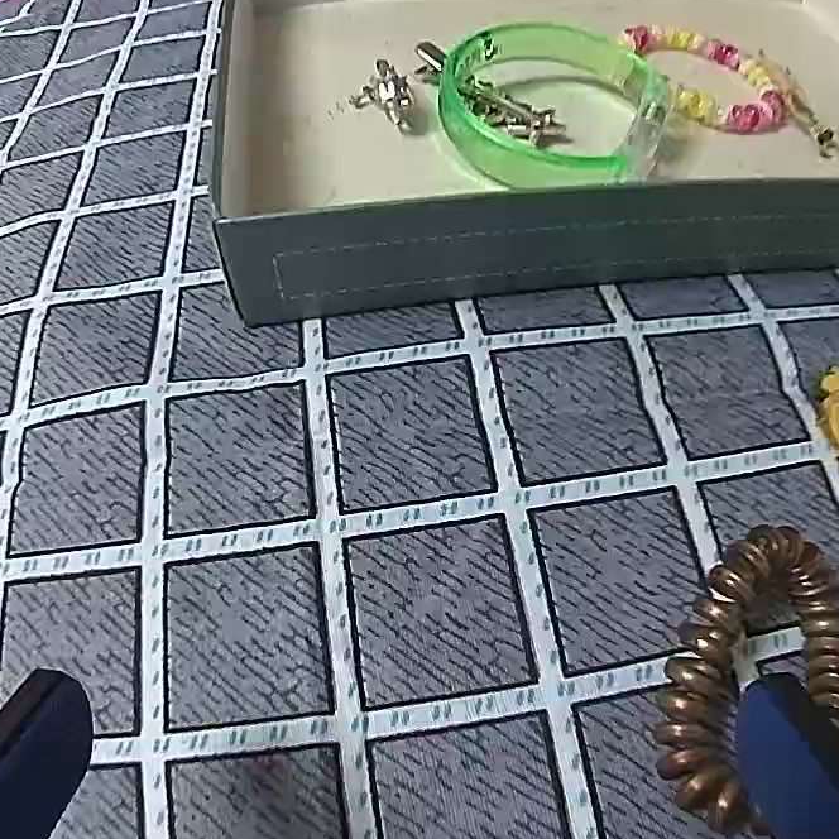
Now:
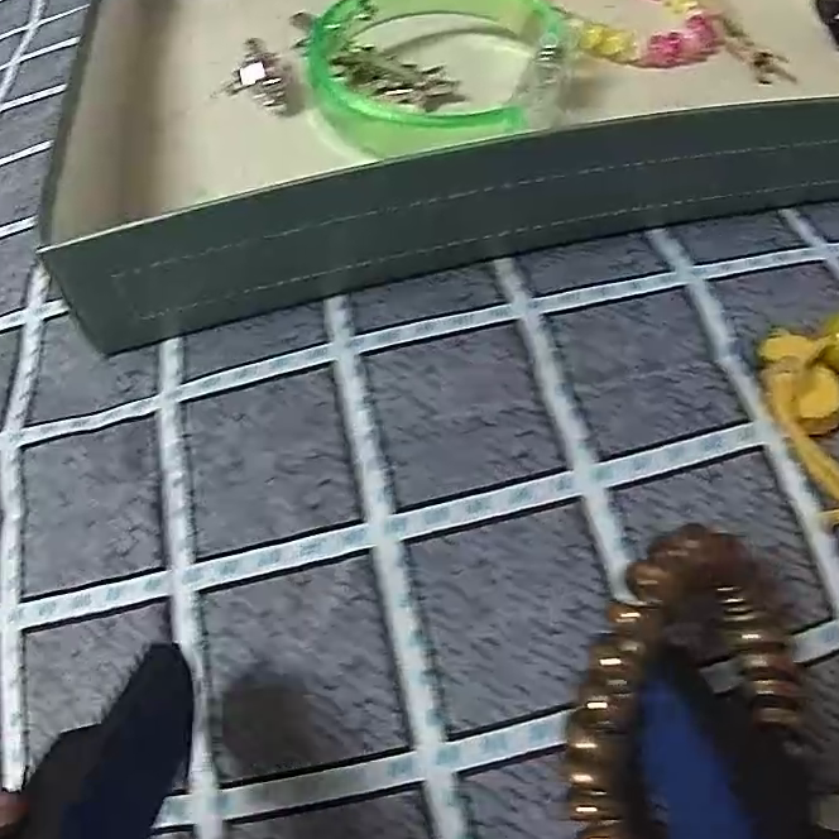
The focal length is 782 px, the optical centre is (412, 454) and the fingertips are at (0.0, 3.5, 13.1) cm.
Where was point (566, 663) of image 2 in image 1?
[663, 619]
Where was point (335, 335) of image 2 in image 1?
[466, 333]
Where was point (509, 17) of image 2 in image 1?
[611, 72]
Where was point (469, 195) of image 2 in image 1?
[582, 227]
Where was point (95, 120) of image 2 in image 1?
[238, 114]
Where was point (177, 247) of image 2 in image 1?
[329, 239]
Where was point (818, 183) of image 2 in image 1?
out of view
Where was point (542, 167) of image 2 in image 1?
[643, 211]
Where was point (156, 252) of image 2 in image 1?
[310, 240]
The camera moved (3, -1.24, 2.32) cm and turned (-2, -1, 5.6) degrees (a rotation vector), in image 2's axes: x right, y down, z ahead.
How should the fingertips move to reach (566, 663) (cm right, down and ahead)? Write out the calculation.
In image 1: (663, 619)
Lens distortion: too large to triangulate
Depth by eye ~ 12.6 cm
Right of the camera ~ 2.6 cm
Down from the camera ~ 3.5 cm
From the fingertips = (right, down, depth) - fingertips = (2.6, 3.5, 12.6) - (0.0, 3.5, 13.1) = (2.6, 0.0, -0.5) cm
Between the fingers? maybe
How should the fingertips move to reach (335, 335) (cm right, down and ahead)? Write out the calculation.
In image 1: (466, 333)
Lens distortion: small
With the camera's turn undone = (466, 333) rotated by (2, 1, -5.6) degrees = (467, 299)
Disparity in x = 467 - 335 = 132 px
Pixels from centre = 467 - 412 = 55 px
Depth = (focal length * move right - pixels from centre * move ahead) / disparity = (782 * 3 - 55 * 2.32) / 132 = (2346 - 127.6) / 132 = 2218.4 / 132 = 16.8 cm
Right of the camera = (x - centre x) * depth / focal length = (335 - 412) * 16.8 / 782 = -1.7 cm
Down from the camera = (y - centre y) * depth / focal length = (335 - 454) * 16.8 / 782 = -2.6 cm
From the fingertips = (right, down, depth) - fingertips = (-1.7, -2.6, 16.8) - (0.0, 3.5, 13.1) = (-1.7, -6.1, 3.7) cm
Between the fingers? no
